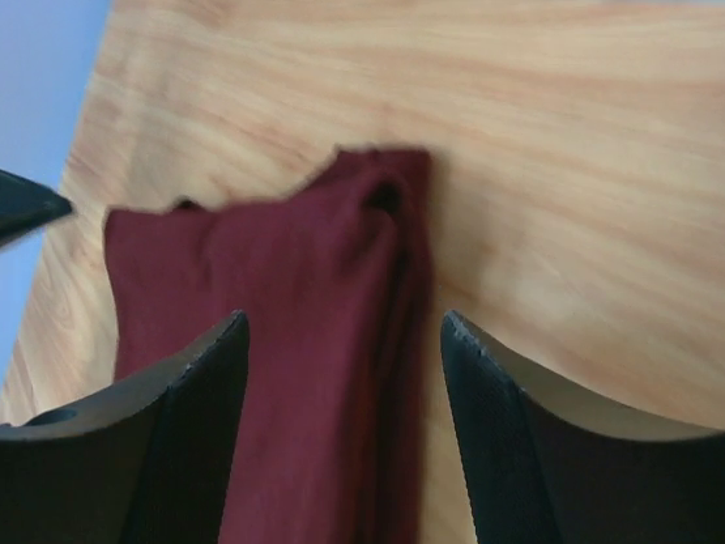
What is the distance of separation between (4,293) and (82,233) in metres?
0.220

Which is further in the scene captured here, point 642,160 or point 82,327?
point 82,327

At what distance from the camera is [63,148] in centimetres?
60.6

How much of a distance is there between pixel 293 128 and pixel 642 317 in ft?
0.662

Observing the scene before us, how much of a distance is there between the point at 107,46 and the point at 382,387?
52.4 cm

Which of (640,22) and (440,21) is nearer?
(640,22)

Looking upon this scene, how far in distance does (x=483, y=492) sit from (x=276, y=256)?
0.156 m

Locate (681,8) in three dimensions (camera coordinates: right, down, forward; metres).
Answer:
(0.099, -0.081, 0.155)

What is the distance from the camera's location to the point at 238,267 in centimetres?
26.0

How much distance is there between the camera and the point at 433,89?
217 millimetres

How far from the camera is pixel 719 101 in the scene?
0.475ft

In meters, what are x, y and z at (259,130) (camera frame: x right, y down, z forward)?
(-0.063, -0.087, 0.306)

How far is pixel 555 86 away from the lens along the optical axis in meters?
0.179

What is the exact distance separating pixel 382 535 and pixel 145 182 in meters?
0.334

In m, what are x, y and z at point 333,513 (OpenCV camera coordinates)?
(-0.011, 0.091, 0.193)

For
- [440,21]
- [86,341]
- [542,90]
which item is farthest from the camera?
[86,341]

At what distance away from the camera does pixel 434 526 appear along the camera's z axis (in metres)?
0.191

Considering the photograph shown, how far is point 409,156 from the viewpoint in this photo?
0.212 meters

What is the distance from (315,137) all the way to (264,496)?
0.581 ft

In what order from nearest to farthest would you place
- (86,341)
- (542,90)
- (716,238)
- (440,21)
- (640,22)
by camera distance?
(716,238) < (640,22) < (542,90) < (440,21) < (86,341)

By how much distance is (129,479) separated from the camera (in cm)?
7.0

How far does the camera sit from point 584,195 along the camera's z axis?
16.8 cm

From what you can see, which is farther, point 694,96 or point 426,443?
point 426,443
